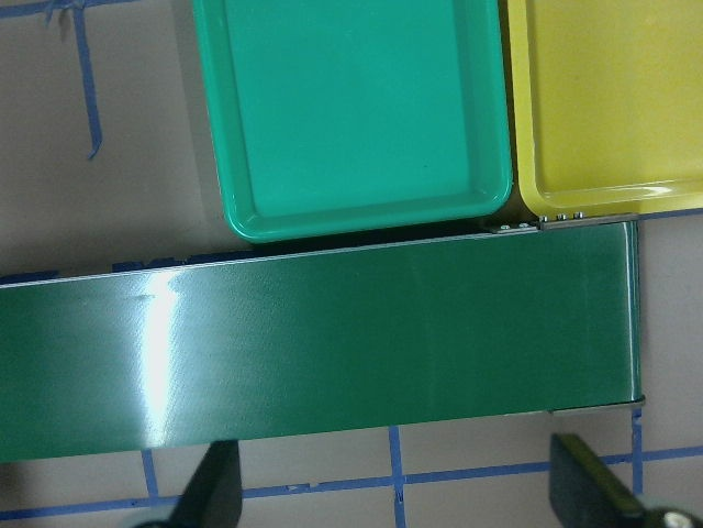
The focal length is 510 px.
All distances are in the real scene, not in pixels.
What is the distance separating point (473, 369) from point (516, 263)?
9.3 centimetres

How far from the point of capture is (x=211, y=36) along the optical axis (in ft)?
1.417

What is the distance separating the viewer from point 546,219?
409 mm

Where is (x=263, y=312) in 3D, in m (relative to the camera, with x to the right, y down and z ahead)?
(-0.074, 0.040, 0.416)

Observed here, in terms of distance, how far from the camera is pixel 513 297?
410 mm

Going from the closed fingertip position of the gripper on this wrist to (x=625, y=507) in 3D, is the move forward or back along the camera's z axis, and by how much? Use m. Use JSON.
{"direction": "back", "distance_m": 0.051}

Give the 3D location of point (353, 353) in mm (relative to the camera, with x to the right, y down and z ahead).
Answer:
(0, 73, 419)

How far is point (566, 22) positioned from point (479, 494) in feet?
1.474

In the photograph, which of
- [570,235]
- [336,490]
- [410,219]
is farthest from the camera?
[336,490]

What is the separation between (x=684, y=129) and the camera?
0.456 meters

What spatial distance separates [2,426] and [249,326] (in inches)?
8.92

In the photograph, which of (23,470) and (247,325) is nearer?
(247,325)

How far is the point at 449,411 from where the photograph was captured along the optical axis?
0.423 metres

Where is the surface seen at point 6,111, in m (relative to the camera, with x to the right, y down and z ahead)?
(-0.317, -0.139, 0.463)

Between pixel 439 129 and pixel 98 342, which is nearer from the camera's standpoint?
pixel 98 342

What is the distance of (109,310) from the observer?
417 millimetres

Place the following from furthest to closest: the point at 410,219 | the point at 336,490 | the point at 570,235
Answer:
the point at 336,490, the point at 410,219, the point at 570,235

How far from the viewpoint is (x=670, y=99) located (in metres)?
0.453

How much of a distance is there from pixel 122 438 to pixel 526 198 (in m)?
0.400

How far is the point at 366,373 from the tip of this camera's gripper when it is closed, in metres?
0.263

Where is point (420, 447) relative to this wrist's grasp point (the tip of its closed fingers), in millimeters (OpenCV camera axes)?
(54, 123, 343)

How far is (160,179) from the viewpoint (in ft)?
1.543

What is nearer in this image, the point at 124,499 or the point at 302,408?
the point at 302,408

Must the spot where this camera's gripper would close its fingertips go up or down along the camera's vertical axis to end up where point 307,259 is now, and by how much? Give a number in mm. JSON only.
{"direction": "up", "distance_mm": 62}

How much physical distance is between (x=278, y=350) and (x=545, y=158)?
0.290 metres

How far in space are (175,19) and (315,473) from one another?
44.5 centimetres

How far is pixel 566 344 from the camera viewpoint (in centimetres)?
41.4
